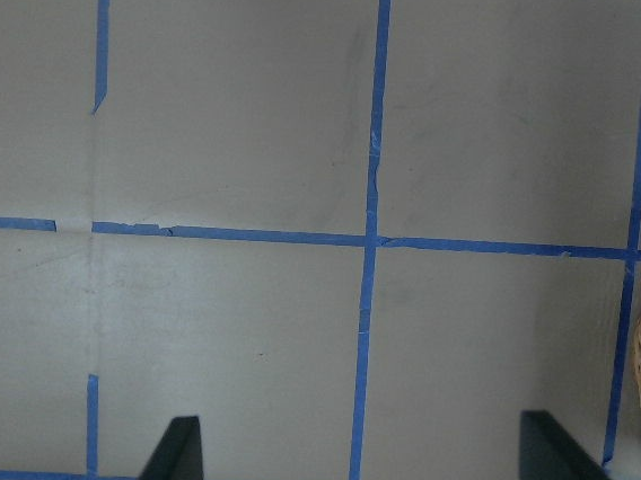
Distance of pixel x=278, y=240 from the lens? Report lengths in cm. 47.1cm
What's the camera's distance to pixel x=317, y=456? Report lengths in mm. 490mm
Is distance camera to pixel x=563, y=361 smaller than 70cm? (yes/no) yes
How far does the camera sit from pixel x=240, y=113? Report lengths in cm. 46.0cm
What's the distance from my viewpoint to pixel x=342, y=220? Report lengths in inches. 18.5in
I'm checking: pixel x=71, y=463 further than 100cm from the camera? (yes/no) no
